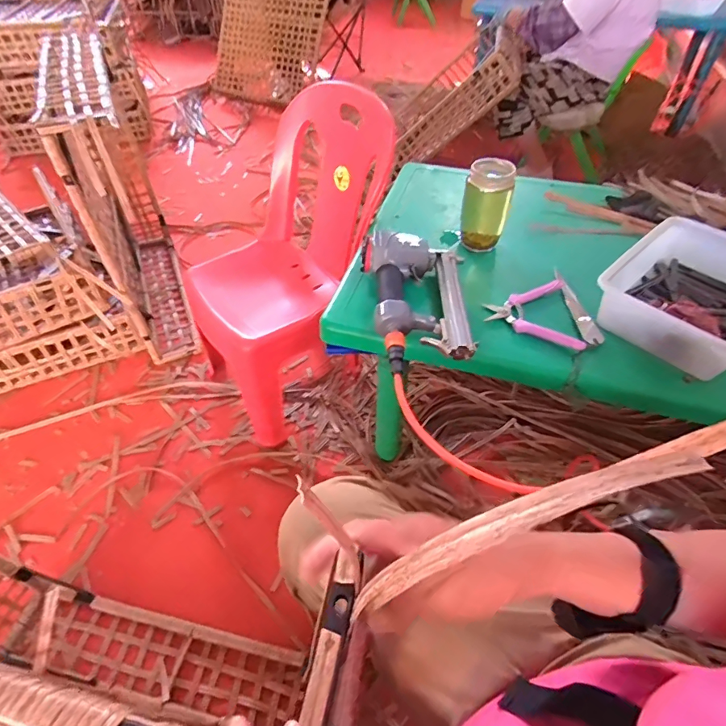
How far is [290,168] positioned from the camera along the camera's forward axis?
101.3 cm

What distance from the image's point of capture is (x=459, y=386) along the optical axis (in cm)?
119.5

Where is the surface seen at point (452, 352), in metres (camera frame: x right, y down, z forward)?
(0.122, -0.015, 0.619)

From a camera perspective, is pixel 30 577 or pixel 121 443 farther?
pixel 121 443

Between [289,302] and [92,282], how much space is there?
1.641 feet

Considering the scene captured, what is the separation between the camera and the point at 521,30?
2.001 metres

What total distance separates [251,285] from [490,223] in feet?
1.865

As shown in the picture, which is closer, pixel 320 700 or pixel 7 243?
pixel 320 700

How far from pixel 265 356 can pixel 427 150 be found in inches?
55.44

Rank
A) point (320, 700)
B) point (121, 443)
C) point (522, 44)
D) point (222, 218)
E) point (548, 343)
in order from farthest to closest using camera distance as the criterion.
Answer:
point (522, 44)
point (222, 218)
point (121, 443)
point (548, 343)
point (320, 700)

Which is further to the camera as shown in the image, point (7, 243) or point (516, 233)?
point (7, 243)

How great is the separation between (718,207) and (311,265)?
0.943 meters

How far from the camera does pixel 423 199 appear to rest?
1.002 meters

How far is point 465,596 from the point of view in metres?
0.280

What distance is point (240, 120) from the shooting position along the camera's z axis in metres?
2.549

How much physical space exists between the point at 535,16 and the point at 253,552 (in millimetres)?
2361

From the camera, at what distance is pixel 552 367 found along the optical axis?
0.638 meters

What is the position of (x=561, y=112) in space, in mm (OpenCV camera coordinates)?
(1044, -1321, 2381)

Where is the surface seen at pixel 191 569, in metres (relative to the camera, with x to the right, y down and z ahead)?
(-0.332, 0.399, 0.875)

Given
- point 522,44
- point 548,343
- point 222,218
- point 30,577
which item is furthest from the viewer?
point 522,44

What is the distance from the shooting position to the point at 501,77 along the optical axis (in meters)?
1.771

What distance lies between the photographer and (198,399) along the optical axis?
3.863ft

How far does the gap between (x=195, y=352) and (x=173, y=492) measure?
17.34 inches
